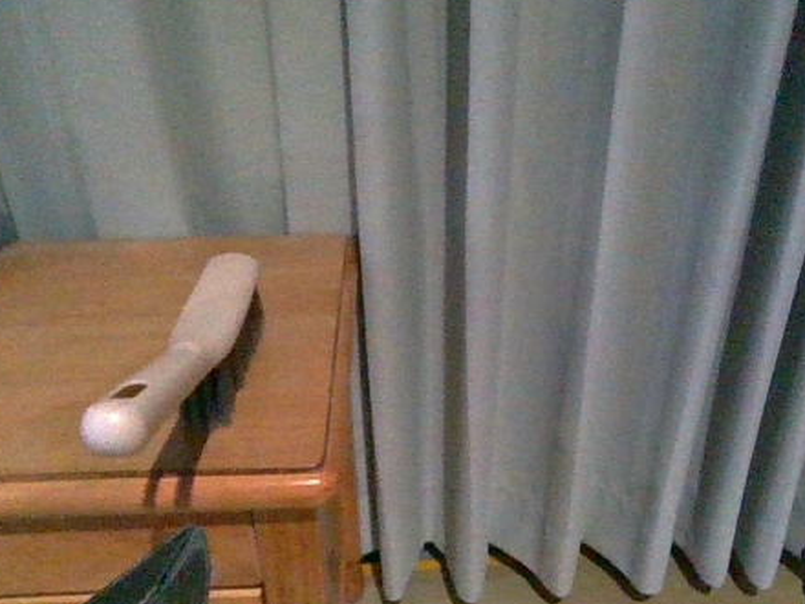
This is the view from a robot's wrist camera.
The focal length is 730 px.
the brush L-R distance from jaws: left by 5.6in
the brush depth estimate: 15.2in
